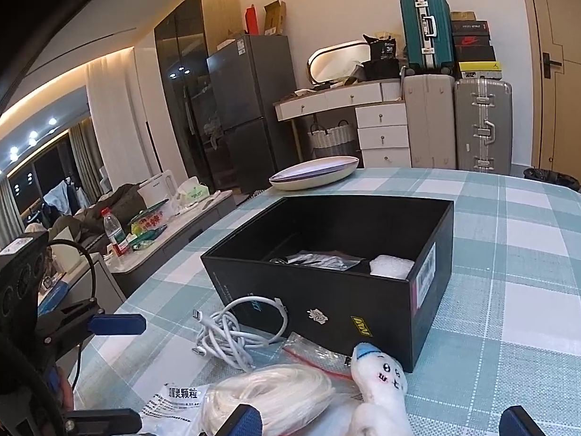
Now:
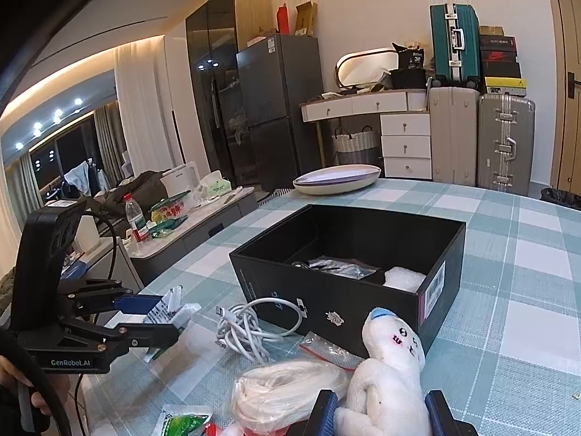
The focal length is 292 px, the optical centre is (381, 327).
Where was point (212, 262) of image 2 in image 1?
[190, 268]
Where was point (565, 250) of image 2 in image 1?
[558, 227]
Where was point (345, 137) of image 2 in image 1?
[321, 132]
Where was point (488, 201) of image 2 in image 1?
[472, 183]
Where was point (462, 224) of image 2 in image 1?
[450, 203]
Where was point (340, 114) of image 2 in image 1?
[315, 110]
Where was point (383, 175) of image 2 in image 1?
[362, 166]
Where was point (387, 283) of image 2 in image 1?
[373, 272]
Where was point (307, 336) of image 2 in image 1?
[289, 338]
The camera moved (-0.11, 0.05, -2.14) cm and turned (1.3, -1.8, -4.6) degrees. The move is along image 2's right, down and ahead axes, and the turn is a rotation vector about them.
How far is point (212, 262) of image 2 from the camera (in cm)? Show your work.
In image 1: (190, 268)
Lens distortion: too large to triangulate
Estimated depth ≈ 38.3 cm
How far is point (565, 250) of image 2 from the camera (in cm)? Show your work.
In image 1: (558, 227)
Lens distortion: too large to triangulate
Estimated depth ≈ 34.2 cm
